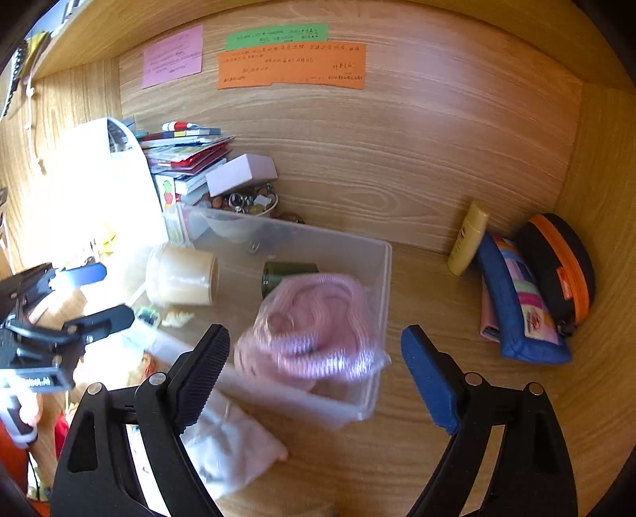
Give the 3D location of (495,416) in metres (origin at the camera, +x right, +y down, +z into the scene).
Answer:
(0.054, 0.045, 0.047)

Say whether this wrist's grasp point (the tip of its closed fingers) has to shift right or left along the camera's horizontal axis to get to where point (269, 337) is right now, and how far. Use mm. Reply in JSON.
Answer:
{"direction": "left", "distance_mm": 27}

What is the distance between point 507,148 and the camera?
217 millimetres

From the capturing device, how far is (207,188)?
0.31 metres

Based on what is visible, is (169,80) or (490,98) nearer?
(490,98)

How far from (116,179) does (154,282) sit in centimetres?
22.4

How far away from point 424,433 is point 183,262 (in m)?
0.26

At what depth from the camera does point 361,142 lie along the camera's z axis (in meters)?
0.28

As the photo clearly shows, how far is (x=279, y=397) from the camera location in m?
0.13

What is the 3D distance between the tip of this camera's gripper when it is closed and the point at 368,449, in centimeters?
11.5

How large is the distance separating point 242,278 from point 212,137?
18.8cm

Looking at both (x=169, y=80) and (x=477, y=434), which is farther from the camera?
(x=169, y=80)

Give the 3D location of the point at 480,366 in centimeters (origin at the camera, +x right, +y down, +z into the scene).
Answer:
(17.3, 10.6, 19.7)

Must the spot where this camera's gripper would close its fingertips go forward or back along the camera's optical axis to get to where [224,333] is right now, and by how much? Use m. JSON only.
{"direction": "back", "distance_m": 0.026}

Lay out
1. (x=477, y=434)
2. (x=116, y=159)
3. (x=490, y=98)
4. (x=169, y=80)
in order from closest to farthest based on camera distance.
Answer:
(x=477, y=434), (x=490, y=98), (x=116, y=159), (x=169, y=80)

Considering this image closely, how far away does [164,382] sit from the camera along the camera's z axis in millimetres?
64

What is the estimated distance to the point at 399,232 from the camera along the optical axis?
345 millimetres

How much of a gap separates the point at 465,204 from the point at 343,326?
0.878 ft

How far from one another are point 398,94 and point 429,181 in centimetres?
12.2

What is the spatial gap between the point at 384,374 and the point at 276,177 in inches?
11.25

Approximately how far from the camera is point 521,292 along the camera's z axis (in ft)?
0.62

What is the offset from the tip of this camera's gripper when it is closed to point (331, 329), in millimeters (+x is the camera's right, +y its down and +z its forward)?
(9, 2, 11)

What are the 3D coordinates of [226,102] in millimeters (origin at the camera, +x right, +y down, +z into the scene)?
(-128, -236, 285)

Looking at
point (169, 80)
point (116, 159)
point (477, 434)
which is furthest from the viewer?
point (169, 80)

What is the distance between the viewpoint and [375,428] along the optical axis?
0.16m

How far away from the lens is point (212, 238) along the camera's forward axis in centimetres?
31.1

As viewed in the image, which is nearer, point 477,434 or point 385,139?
point 477,434
